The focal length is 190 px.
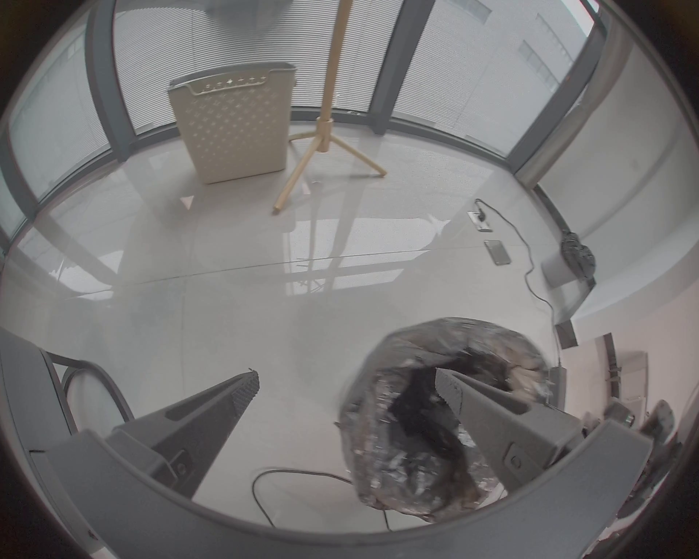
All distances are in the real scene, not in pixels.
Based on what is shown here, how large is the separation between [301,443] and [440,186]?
1067 mm

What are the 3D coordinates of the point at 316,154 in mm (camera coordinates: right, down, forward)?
(-137, -532, 702)

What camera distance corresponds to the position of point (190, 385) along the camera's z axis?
30.4 cm

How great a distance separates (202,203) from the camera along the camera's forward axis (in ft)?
1.629

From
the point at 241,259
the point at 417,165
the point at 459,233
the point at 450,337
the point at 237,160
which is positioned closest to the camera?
the point at 450,337

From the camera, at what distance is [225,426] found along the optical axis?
56mm

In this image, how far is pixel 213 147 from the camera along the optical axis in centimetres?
42.5

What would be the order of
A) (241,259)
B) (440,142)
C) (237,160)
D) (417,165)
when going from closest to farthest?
(241,259) < (237,160) < (417,165) < (440,142)

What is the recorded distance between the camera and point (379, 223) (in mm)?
596

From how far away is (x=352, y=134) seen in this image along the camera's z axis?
84.4cm

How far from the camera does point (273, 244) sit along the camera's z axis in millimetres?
488

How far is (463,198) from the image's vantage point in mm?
805

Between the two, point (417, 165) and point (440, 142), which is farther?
point (440, 142)

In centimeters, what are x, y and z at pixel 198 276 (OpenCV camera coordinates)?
(-38.5, -0.9, 40.8)

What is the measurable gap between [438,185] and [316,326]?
0.837 meters

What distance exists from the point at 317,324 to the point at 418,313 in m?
0.268

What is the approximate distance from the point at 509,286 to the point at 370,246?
1.994ft

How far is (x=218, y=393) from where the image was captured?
0.197 feet

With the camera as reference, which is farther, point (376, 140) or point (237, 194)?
point (376, 140)

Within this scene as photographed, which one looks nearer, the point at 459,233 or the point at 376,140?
the point at 459,233

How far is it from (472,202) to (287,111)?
0.894 m

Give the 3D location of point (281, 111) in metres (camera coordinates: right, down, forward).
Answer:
(-0.196, -0.495, 0.419)

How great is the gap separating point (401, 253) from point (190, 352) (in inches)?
24.36
